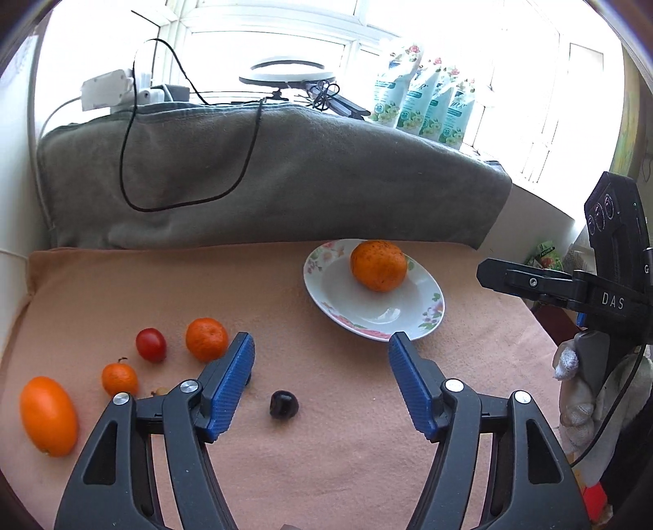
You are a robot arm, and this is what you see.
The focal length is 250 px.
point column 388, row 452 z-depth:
0.17 m
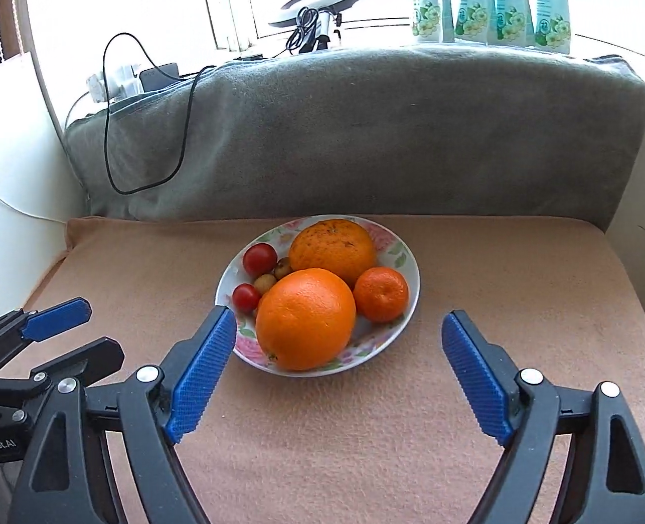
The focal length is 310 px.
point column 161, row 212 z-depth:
0.39 m
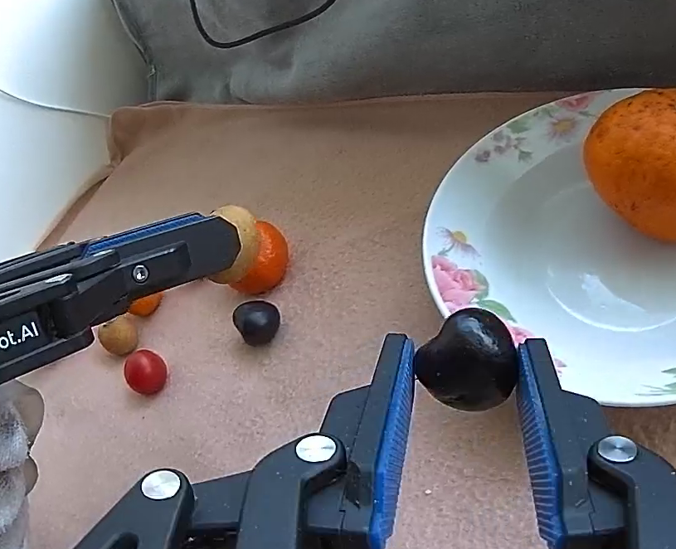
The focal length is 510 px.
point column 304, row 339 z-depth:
0.25 m
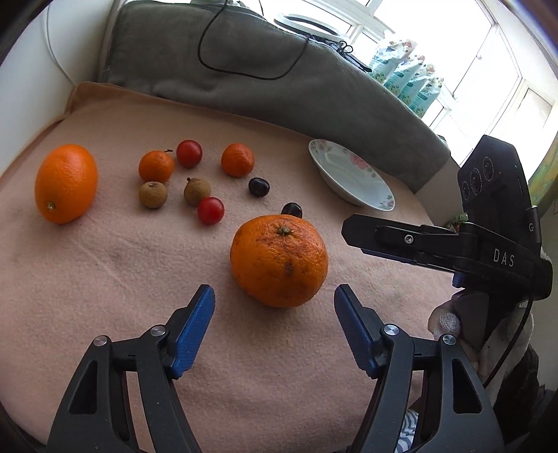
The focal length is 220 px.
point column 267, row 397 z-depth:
0.11 m
